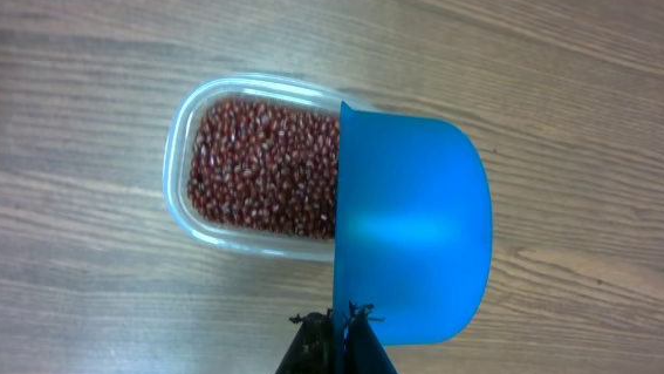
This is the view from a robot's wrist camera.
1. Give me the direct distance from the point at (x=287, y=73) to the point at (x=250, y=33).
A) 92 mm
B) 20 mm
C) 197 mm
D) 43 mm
D) 43 mm
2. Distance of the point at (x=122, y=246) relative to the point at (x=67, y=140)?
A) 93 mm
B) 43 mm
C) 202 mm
A) 93 mm
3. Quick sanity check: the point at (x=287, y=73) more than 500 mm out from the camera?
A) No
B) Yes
A) No
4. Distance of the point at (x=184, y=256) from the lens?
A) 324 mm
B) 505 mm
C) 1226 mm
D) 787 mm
A) 324 mm
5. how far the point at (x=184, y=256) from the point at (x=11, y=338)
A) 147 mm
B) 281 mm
A) 147 mm
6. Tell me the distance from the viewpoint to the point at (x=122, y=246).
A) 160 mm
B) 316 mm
B) 316 mm
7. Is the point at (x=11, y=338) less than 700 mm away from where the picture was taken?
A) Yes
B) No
A) Yes
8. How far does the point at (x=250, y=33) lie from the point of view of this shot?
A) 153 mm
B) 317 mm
B) 317 mm
